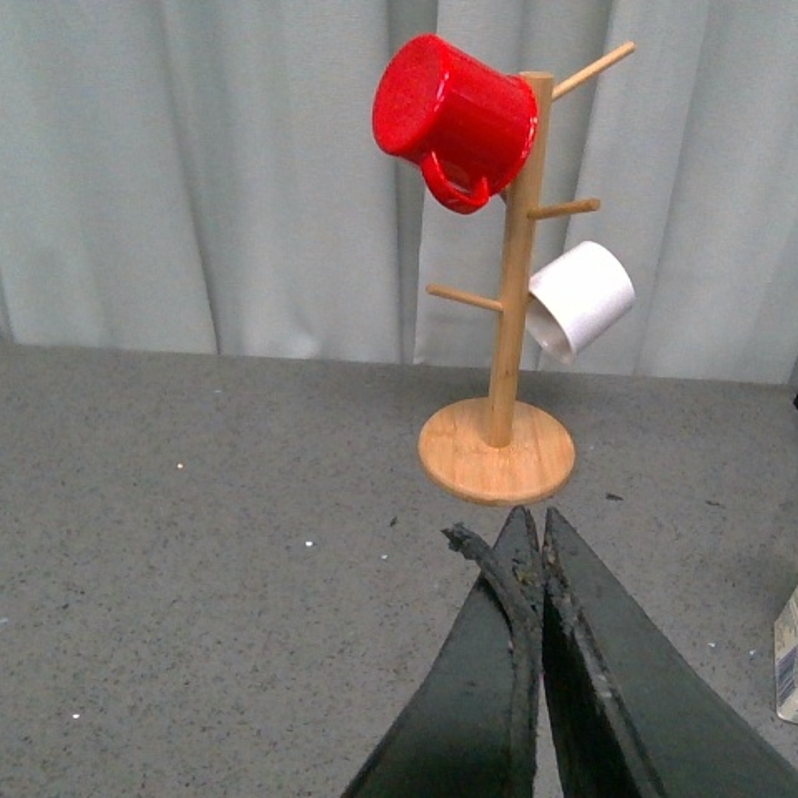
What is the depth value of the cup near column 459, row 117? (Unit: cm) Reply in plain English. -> Relative to the camera, the cup near column 459, row 117 sits at a depth of 35.1 centimetres.
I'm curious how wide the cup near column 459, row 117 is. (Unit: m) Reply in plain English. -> The width of the cup near column 459, row 117 is 0.093 metres.
